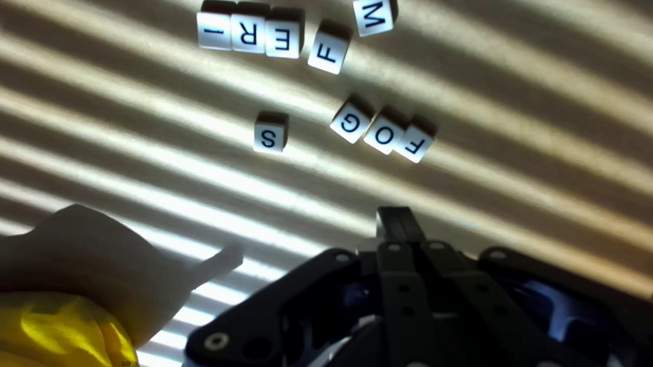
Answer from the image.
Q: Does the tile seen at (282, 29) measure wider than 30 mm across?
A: No.
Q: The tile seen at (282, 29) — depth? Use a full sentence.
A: The camera's distance to the tile seen at (282, 29) comes out to 203 mm.
